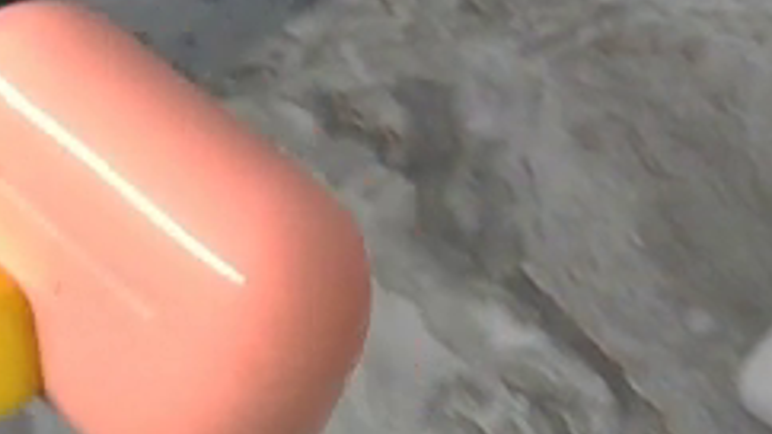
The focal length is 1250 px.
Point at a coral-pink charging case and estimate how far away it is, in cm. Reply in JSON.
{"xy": [193, 269], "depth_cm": 12.4}
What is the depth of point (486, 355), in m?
0.515
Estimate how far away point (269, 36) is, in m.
0.754
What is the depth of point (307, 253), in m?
0.124
